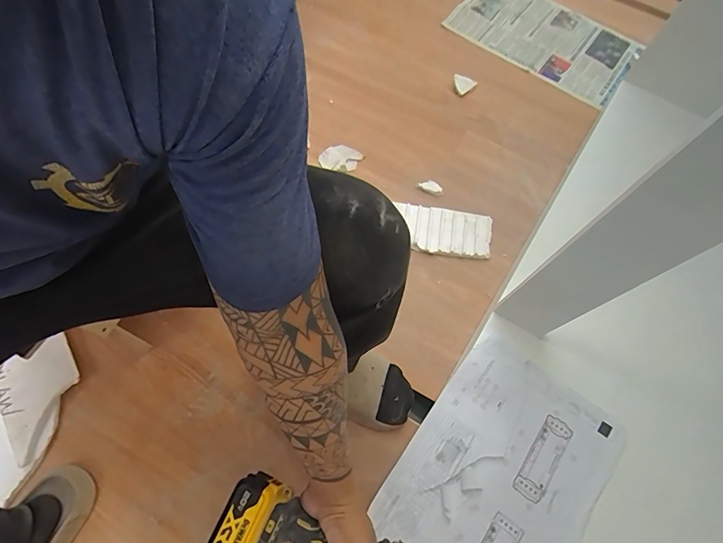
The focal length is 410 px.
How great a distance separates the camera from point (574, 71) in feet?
3.744

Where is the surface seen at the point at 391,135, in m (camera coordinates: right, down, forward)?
(0.075, -0.343, 1.049)

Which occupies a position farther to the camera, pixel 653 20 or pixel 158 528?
pixel 653 20

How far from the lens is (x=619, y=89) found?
1.098 meters

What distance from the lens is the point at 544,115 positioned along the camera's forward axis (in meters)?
1.051

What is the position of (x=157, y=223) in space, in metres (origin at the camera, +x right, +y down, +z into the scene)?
(-0.191, -0.045, 0.388)

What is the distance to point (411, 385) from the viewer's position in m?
0.805

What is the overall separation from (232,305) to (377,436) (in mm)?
542

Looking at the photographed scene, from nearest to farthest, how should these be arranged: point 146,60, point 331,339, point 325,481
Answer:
point 146,60 < point 331,339 < point 325,481

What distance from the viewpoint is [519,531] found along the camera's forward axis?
657 millimetres

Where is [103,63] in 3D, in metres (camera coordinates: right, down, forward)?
(-0.109, -0.088, 0.176)

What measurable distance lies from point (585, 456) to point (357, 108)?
3.058 feet

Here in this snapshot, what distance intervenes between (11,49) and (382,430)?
730mm

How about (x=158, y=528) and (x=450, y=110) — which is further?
(x=450, y=110)

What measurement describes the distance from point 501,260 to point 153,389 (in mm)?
756

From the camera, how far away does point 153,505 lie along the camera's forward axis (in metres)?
0.706

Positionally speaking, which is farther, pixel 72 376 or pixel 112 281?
pixel 72 376

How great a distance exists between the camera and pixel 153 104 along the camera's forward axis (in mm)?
193

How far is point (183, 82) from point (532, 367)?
2.455ft

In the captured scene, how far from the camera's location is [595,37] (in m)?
1.136

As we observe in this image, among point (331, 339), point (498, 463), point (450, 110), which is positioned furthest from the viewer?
point (450, 110)

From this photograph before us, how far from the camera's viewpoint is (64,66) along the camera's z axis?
0.570ft
